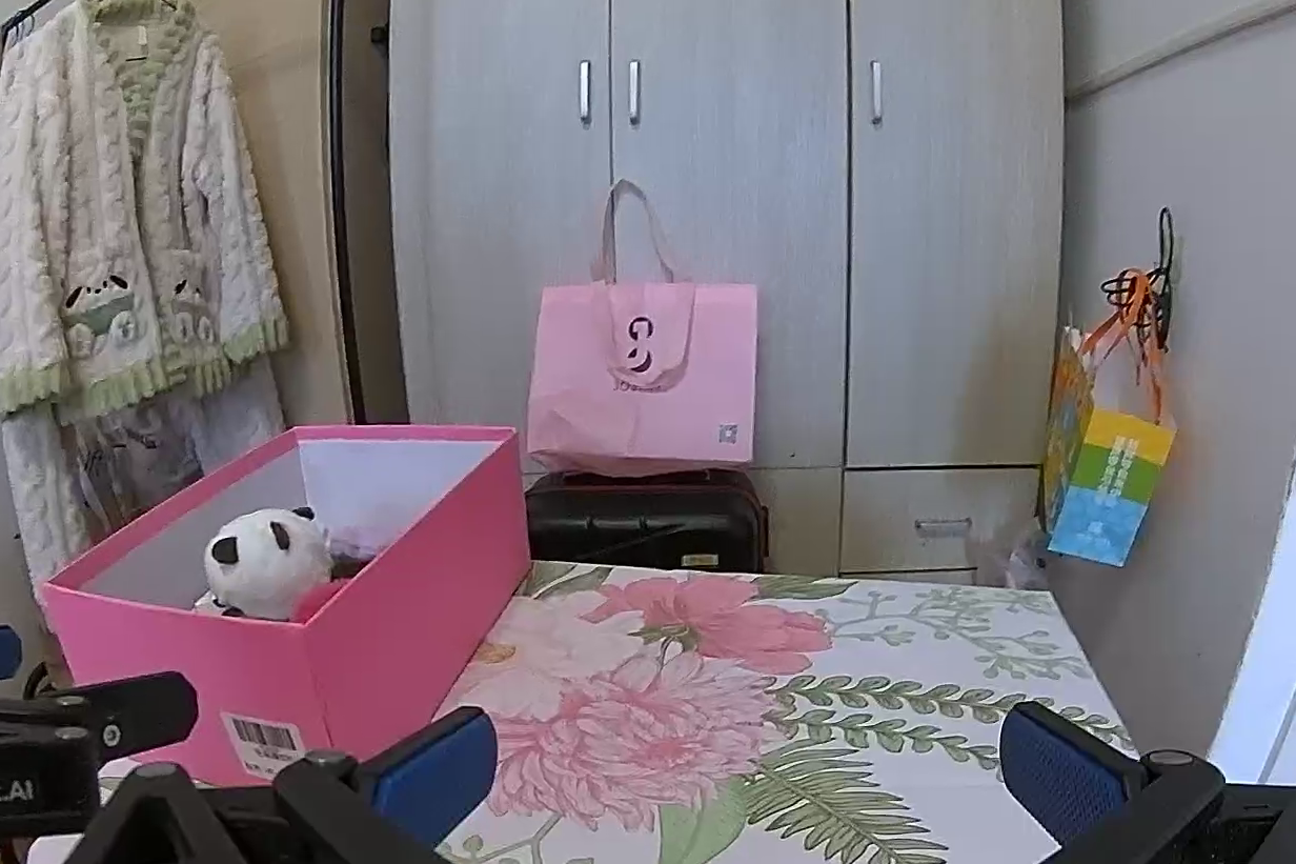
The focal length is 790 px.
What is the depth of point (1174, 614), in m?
0.80
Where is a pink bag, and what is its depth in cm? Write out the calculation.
Location: (643, 380)
Edge pixels: (538, 322), (757, 337)
Size in pixels = sqrt((757 - 538)**2 + (337 - 322)**2) = 220 px
Real size ~ 31.0 cm
Distance from the camera = focal length * real size / size in pixels = 790 * 31.0 / 220 = 111.3 cm
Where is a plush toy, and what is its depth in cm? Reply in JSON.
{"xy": [263, 561], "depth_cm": 39.6}
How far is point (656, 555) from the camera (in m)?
1.03
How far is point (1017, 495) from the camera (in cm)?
128.0
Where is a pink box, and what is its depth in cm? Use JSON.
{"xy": [281, 689], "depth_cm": 29.0}
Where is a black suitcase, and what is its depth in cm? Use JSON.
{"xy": [708, 518], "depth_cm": 103.4}
